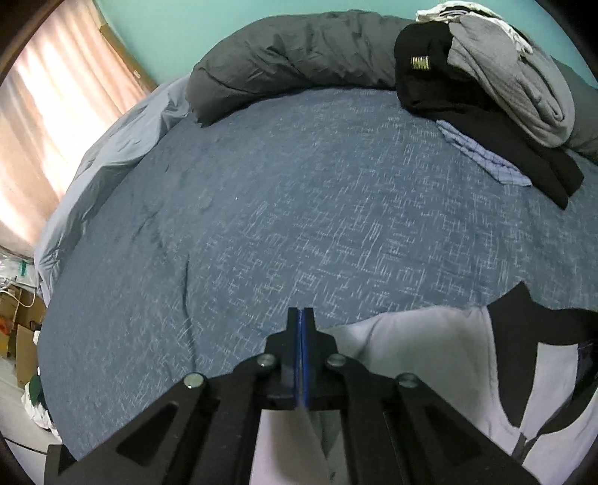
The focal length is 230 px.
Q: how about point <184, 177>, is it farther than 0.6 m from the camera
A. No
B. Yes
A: A
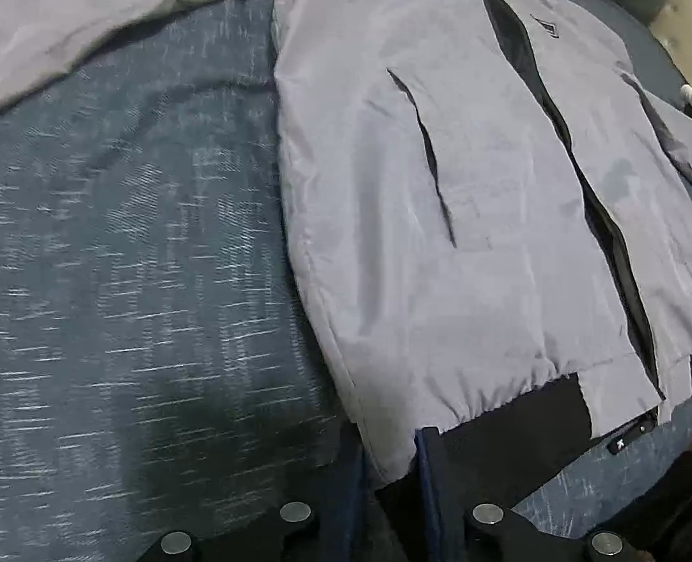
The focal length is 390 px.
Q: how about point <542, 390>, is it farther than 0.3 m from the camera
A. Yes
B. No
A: B
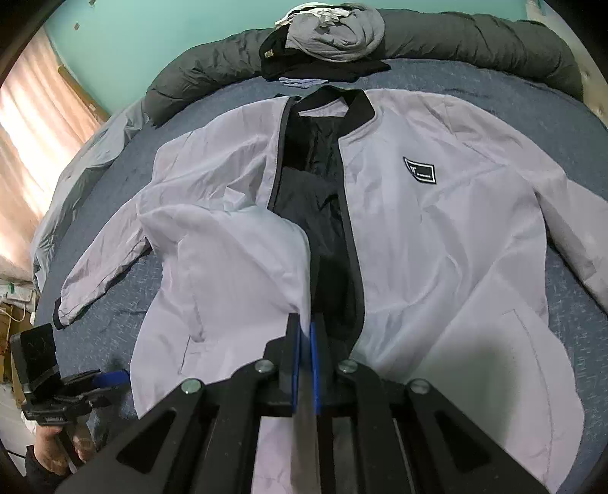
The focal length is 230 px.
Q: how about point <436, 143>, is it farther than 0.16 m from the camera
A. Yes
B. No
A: A
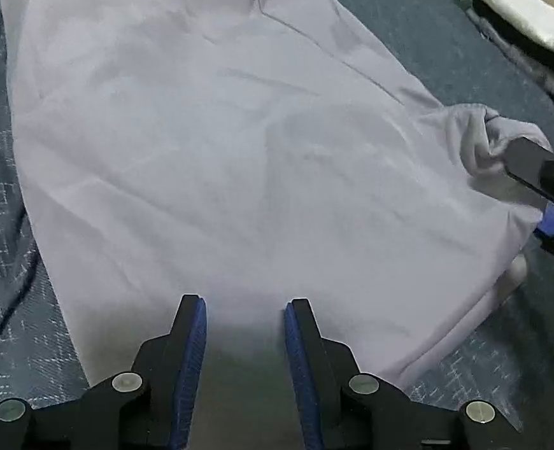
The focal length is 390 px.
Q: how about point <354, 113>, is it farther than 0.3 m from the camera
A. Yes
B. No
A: B
